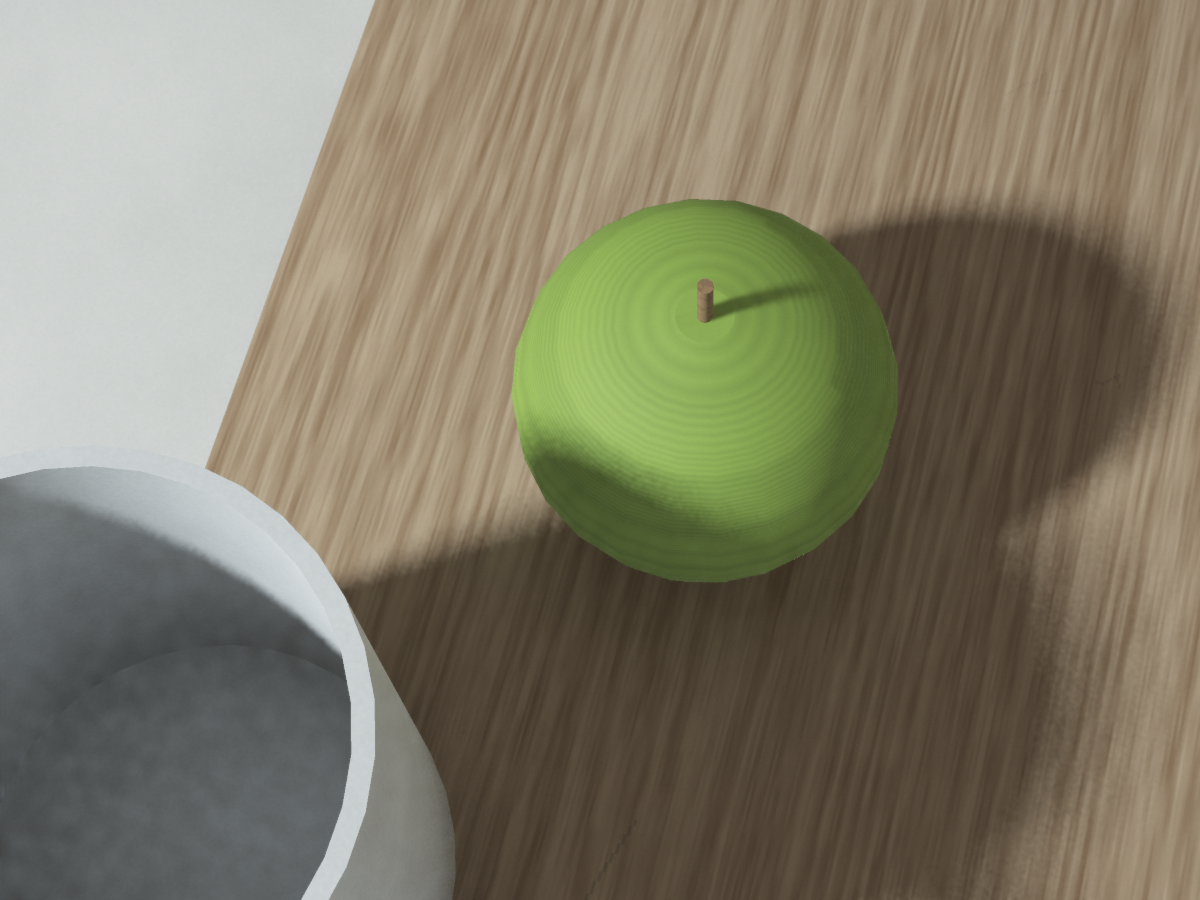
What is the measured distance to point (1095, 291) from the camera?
1.213 feet

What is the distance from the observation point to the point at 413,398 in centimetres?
36.8

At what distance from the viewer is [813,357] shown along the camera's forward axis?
308 millimetres

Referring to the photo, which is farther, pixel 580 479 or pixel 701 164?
pixel 701 164

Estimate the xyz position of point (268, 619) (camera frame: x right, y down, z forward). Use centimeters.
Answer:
(-5.4, 2.8, 32.6)

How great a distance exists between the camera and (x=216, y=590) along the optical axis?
317mm

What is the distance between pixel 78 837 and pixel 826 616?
5.22 inches

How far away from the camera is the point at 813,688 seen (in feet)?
1.131

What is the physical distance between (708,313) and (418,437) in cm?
8.1

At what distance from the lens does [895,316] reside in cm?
37.0

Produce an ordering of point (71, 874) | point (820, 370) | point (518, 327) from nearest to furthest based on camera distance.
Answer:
point (820, 370) < point (71, 874) < point (518, 327)

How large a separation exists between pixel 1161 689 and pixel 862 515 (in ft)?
0.193

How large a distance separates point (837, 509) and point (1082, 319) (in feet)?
0.254

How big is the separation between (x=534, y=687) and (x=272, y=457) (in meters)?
0.065

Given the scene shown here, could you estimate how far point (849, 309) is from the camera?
31.5 centimetres

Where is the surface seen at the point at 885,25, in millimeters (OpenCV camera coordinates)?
(56, -83, 393)

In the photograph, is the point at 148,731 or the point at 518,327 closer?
the point at 148,731

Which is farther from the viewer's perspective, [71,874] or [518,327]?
[518,327]

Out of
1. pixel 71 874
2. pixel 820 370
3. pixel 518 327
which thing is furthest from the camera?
pixel 518 327

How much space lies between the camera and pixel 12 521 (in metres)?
0.280

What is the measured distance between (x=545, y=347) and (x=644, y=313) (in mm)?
18

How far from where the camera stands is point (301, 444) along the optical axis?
0.366 m

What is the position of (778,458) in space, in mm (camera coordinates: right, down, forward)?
(27, 1, 307)
